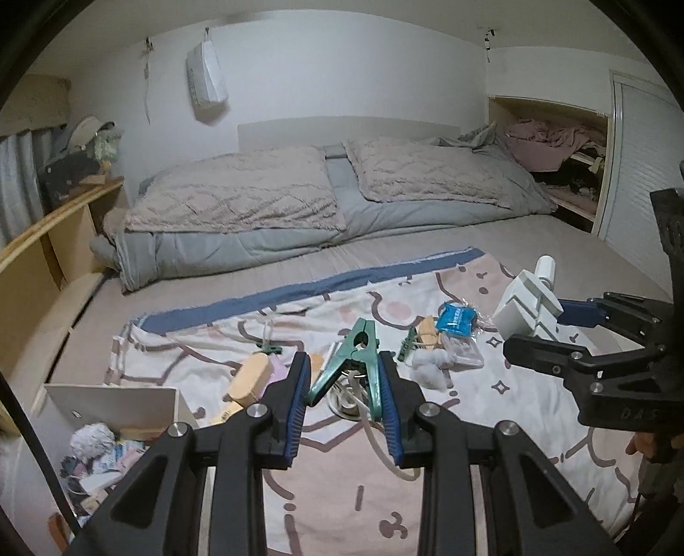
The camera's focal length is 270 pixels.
Operator: The spot at pixel column 396, row 172 is how far from the camera?
Robot: ~89.5 centimeters
Operator: How far does the camera sit from the spot at pixel column 518, row 170?
Robot: ~110.3 centimeters
Operator: I'm wondering how far the spot at pixel column 181, row 103 is from the spot at pixel column 518, row 170.
Robot: ~162.1 centimeters
